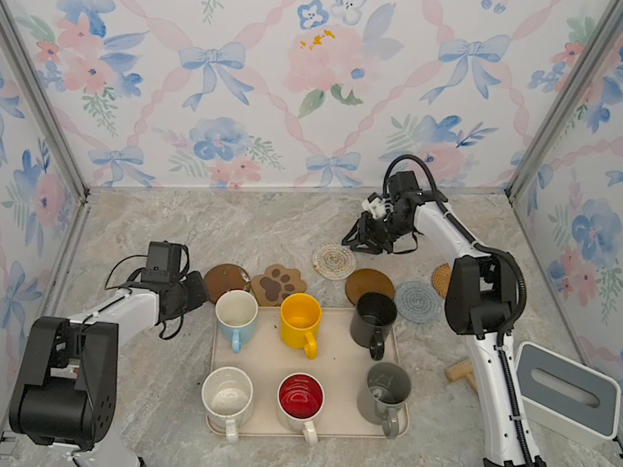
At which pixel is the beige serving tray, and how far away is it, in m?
(268, 355), 0.940 m
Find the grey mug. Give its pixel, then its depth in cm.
(384, 387), 87.2 cm
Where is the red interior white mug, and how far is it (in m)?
(301, 396), 0.866 m
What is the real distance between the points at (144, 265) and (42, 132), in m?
0.40
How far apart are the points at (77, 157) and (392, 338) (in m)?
0.90
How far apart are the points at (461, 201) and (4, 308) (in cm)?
112.1
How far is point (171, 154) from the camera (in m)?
1.18
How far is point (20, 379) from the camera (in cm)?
48.2
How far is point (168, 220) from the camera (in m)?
1.16
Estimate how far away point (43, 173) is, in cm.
109.4
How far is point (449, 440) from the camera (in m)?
0.83
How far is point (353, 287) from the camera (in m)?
1.04
